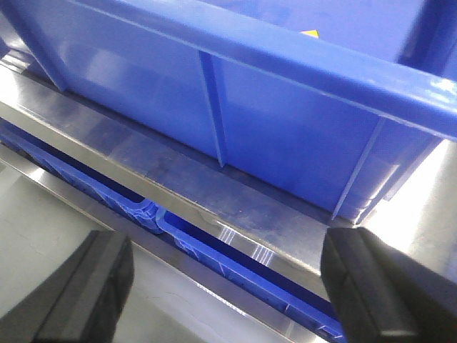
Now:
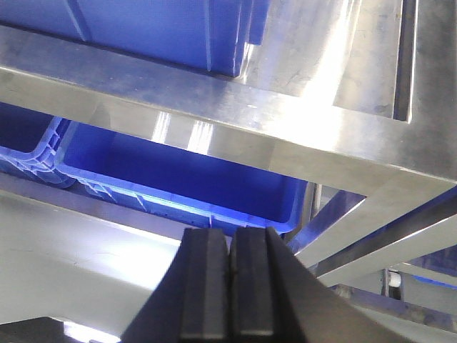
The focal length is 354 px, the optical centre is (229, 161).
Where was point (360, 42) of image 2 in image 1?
out of view
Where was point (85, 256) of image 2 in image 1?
[157, 296]
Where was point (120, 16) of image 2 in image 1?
[260, 161]
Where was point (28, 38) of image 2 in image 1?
[177, 159]
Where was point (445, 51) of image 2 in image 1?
out of view
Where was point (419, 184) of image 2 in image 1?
out of view
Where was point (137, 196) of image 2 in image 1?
[220, 264]
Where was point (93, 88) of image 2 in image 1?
[223, 218]
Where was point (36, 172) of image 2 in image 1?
[137, 217]
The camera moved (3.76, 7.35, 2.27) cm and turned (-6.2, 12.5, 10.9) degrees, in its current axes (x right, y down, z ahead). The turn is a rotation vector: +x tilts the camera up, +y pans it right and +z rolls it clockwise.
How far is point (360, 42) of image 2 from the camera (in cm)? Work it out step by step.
In image 1: out of view, so can't triangulate
Depth by eye ≈ 30.9 cm
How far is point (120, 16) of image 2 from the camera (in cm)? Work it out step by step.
In image 1: (260, 161)
Lens distortion: small
Without the rotation = (260, 161) rotated by (6.2, -12.5, -10.9) degrees = (179, 124)
Shift in y = 124 − 16 = 108 px
Pixels from centre = 124 − 161 = -37 px
Depth = (focal length × move down − pixels from centre × move ahead) / shift = (354 × 7.35 − (-37) × 2.27) / 108 = (2601.9 − (-83.99)) / 108 = 2685.89 / 108 = 24.9 cm
